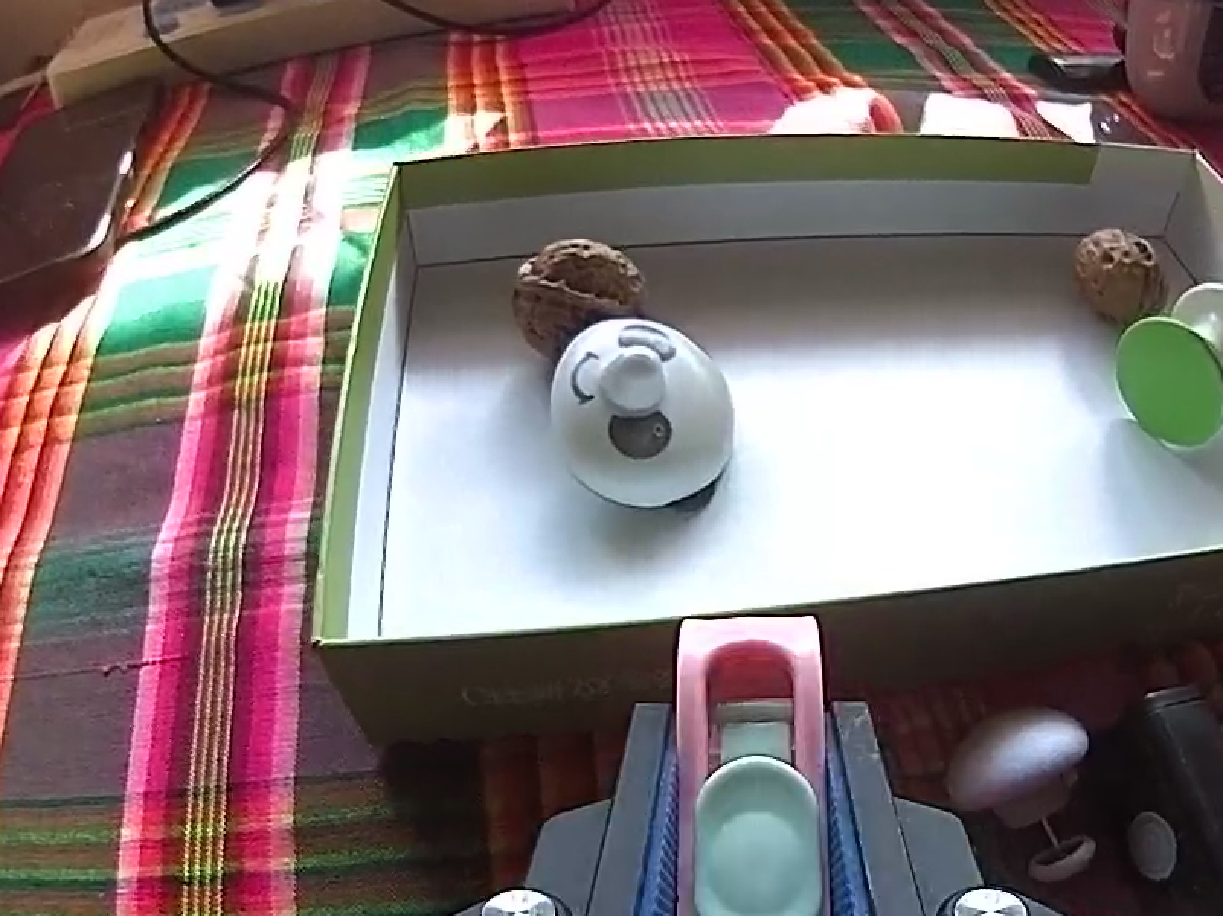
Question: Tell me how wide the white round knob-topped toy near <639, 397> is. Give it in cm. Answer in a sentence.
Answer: The estimated width of the white round knob-topped toy near <639, 397> is 3.8cm.

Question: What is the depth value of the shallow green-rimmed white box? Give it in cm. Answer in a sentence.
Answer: Seen from the camera, the shallow green-rimmed white box lies at a depth of 21.1cm.

